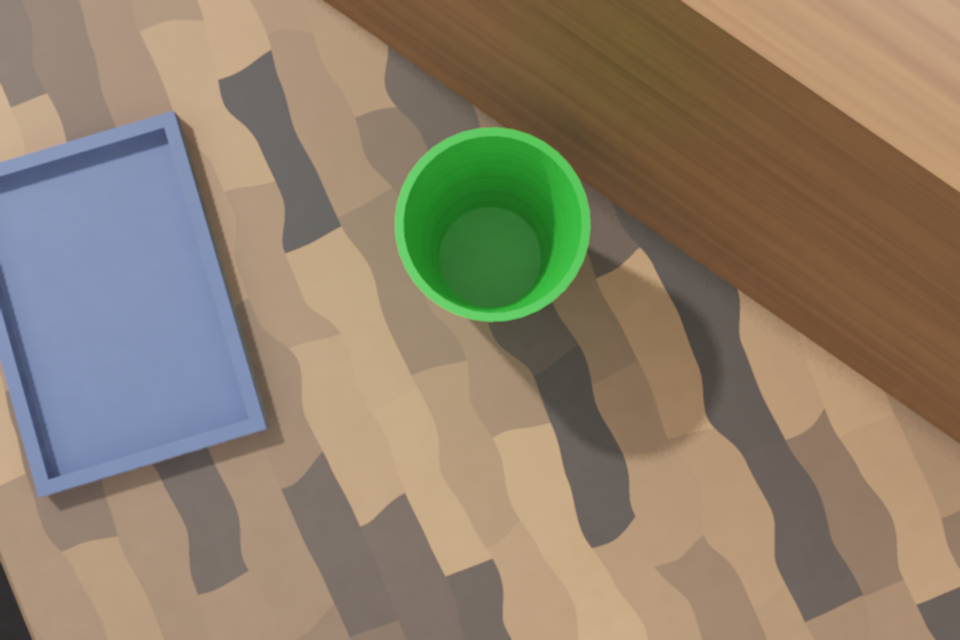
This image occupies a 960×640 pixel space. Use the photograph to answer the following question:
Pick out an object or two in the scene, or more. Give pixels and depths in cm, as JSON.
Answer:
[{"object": "cup", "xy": [492, 224], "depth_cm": 62.9}]

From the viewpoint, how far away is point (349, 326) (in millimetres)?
630

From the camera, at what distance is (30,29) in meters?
0.640

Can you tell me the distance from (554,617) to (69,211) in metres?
0.267

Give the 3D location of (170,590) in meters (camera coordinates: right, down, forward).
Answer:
(-0.129, 0.113, 0.621)

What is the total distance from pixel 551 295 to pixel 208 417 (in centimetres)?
17.6

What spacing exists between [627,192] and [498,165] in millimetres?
60

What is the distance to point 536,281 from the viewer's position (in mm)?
620

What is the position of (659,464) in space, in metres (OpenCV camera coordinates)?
(0.075, 0.061, 0.626)

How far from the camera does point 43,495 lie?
0.612 metres

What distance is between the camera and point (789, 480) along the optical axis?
0.625 metres

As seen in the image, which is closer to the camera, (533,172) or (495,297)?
(533,172)

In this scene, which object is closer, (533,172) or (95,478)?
(533,172)

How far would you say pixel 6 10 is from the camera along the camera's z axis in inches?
25.21

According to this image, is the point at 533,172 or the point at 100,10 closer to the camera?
the point at 533,172

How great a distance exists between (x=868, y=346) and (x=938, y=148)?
0.222 m

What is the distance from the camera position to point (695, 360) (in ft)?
2.064

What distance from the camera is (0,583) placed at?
40.94 inches
